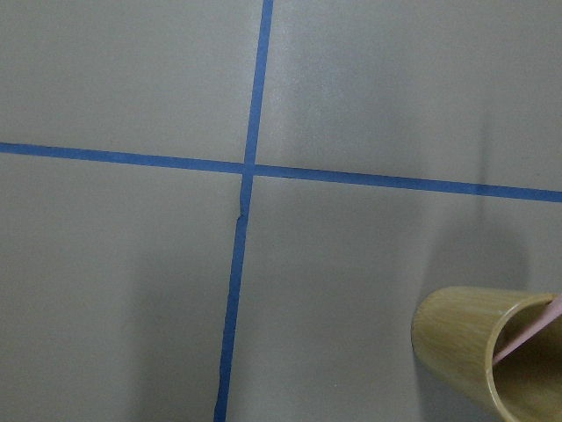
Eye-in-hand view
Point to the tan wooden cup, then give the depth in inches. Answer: (478,352), 9.0 inches
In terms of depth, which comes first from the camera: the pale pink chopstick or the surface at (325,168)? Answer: the pale pink chopstick
